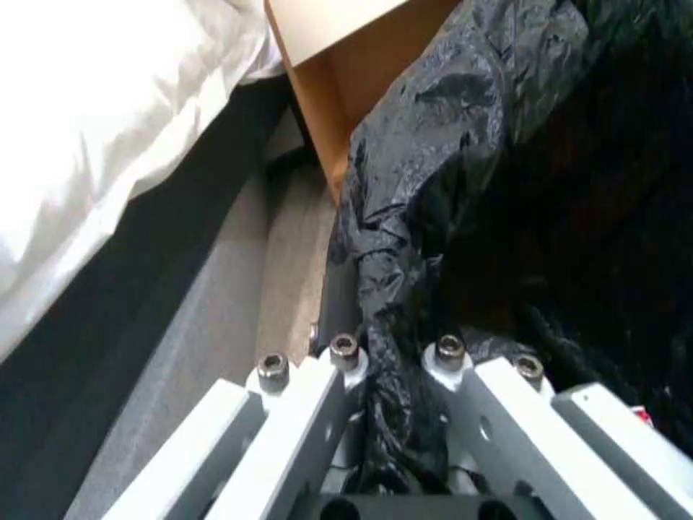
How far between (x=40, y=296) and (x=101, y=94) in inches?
6.13

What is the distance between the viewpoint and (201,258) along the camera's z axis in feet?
1.694

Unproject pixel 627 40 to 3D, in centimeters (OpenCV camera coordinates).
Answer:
(11.2, -6.8, 14.1)

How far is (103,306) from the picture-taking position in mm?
348

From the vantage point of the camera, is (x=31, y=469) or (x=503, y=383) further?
(x=31, y=469)

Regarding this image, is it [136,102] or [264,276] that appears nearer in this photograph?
[136,102]

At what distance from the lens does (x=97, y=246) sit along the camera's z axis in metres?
0.325

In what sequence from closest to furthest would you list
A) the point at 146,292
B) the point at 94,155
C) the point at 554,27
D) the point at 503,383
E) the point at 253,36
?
the point at 503,383 < the point at 554,27 < the point at 94,155 < the point at 146,292 < the point at 253,36

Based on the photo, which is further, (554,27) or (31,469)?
(31,469)

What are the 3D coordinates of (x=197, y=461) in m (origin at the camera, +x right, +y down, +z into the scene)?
(-0.032, 0.031, 0.073)

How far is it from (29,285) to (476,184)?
0.314 m

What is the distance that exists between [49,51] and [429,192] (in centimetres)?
35.8

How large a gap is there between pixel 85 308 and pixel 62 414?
7.1 centimetres

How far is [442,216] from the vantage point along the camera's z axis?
0.403 ft

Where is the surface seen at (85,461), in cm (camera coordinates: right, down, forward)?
(-23.8, 13.4, 31.7)

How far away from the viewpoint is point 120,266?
1.209 ft

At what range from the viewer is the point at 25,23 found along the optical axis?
0.961 feet

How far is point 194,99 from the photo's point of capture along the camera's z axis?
0.474 m

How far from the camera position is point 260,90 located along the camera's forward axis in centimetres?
73.2

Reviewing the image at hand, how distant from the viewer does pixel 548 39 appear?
12.7 centimetres

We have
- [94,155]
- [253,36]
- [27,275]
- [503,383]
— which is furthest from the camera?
[253,36]

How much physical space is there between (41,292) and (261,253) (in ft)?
1.813
